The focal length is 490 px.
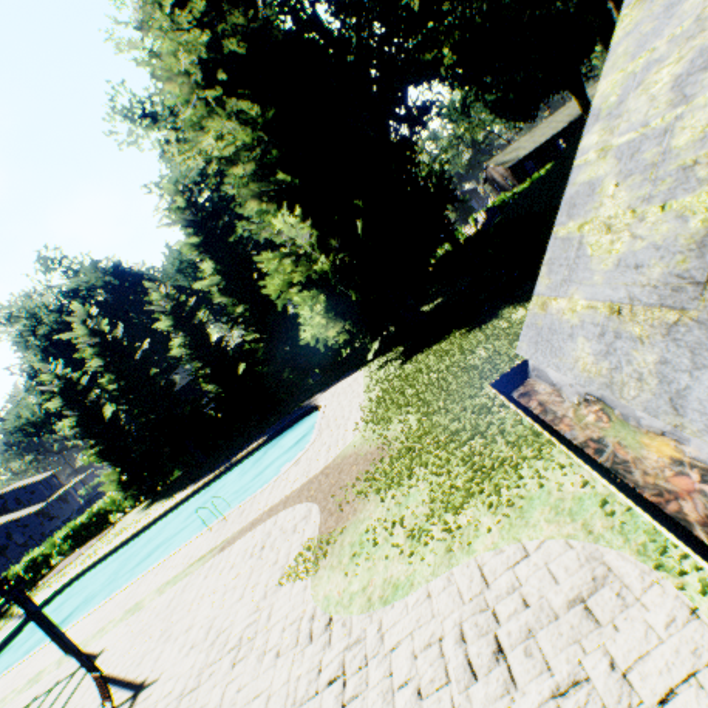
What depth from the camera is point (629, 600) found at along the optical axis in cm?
480

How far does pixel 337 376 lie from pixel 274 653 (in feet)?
77.2

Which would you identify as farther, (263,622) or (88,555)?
(88,555)

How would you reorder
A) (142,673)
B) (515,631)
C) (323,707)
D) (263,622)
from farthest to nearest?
1. (142,673)
2. (263,622)
3. (323,707)
4. (515,631)

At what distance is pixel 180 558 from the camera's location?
58.4 feet

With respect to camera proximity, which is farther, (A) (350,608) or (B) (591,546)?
(A) (350,608)

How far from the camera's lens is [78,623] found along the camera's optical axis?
1924 cm

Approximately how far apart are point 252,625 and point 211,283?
91.7 feet

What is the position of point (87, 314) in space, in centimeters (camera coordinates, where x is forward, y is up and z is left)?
(3638, 274, 1851)

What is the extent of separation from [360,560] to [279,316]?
2800 centimetres

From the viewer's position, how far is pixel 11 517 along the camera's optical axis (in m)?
73.9

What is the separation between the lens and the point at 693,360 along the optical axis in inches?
45.5

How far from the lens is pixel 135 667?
11.9m

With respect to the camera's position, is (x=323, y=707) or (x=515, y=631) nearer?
(x=515, y=631)

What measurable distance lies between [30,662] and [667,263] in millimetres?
24357

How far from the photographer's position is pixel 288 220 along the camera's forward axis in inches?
861

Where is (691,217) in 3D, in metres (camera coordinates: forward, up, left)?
(1.30, 0.38, -0.94)

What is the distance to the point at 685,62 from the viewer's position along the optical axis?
60.6 inches

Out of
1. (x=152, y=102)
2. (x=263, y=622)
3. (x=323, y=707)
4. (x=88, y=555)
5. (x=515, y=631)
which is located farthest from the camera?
(x=152, y=102)

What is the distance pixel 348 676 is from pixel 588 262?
22.4 ft

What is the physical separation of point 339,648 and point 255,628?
2.97 metres

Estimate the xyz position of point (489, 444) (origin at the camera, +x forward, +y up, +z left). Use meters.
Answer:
(9.70, -1.82, -2.74)

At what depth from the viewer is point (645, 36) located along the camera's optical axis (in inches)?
73.6
